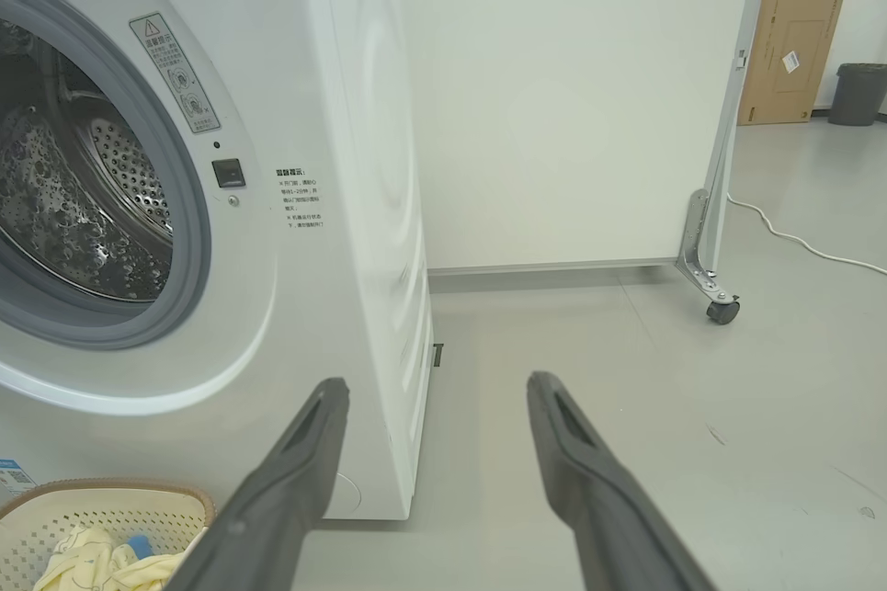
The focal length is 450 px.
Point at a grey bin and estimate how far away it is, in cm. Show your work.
Pixel: (863, 79)
Edges: (836, 88), (883, 97)
Apparent size = √((883 - 836)² + (97 - 88)²) = 48 px
Real size ≈ 24.1 cm
Distance = focal length · real size / apparent size = 450 · 24.1 / 48 = 225.9 cm
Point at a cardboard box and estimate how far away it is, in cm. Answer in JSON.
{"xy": [790, 61], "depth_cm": 240.4}
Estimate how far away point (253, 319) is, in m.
0.426
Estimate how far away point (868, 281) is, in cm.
100.5
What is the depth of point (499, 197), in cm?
96.8
